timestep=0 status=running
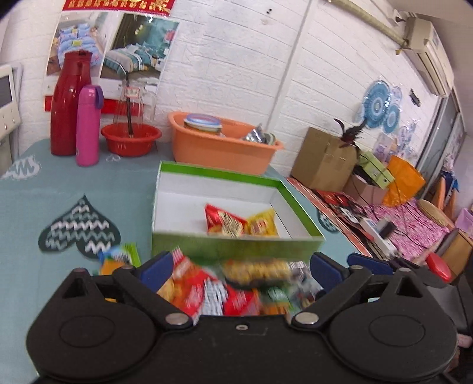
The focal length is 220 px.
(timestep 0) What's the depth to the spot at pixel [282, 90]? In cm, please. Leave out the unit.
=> 74.1
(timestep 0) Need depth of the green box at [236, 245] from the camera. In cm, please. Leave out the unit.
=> 29.4
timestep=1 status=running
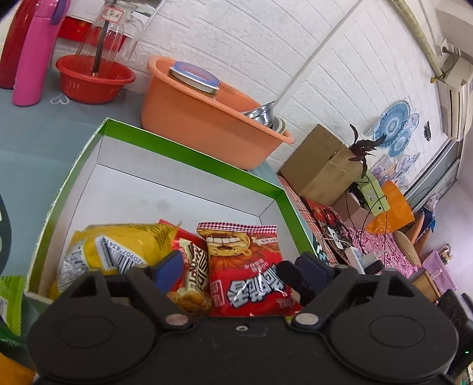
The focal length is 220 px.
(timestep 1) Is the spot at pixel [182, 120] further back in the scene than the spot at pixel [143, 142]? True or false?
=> true
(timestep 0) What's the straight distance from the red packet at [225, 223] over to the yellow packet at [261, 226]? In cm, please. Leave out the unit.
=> 6.3
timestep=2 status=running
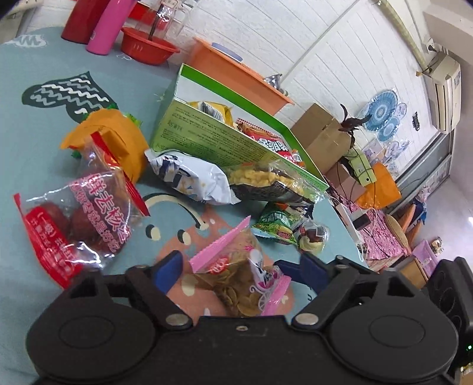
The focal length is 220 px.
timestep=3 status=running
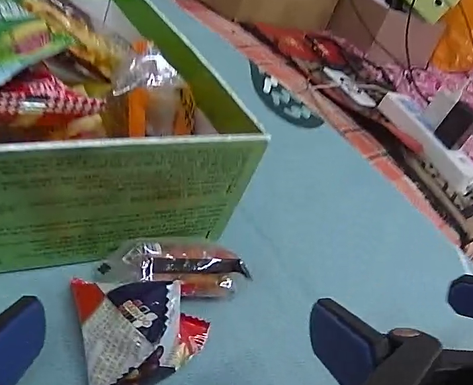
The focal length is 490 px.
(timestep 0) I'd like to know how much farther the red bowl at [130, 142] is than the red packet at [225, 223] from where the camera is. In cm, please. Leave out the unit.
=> 13.7
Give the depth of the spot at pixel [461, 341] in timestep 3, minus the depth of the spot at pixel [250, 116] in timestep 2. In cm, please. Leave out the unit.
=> -16.9
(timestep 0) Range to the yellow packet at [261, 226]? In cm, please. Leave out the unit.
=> 36.3
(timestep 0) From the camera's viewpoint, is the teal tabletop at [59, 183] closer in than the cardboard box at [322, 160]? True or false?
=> true
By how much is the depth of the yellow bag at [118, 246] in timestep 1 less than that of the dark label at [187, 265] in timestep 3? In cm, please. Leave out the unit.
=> 8.7
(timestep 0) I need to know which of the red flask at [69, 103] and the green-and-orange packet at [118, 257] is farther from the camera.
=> red flask
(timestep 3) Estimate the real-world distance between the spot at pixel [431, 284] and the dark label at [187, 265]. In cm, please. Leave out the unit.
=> 17.3
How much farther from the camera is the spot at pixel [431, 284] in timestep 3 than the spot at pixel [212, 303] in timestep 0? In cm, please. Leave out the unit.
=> 10.9
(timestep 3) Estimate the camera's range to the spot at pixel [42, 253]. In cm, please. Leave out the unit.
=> 18.6
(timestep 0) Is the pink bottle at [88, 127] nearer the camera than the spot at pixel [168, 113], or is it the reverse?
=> pink bottle at [88, 127]
